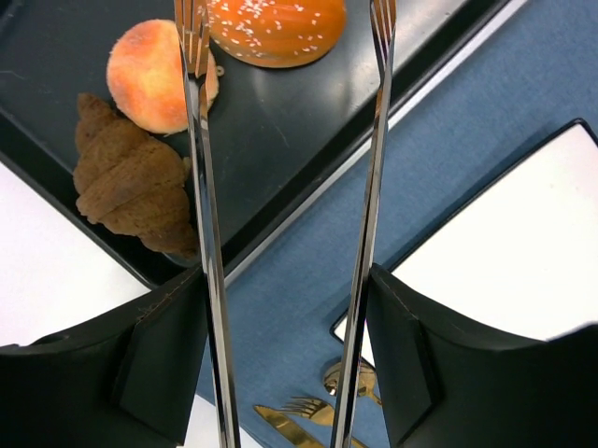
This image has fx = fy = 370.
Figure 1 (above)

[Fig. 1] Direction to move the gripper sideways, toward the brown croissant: left.
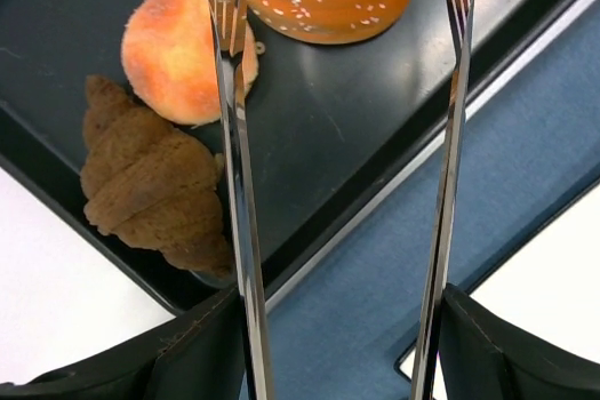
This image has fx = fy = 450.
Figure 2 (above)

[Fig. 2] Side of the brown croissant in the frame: left.
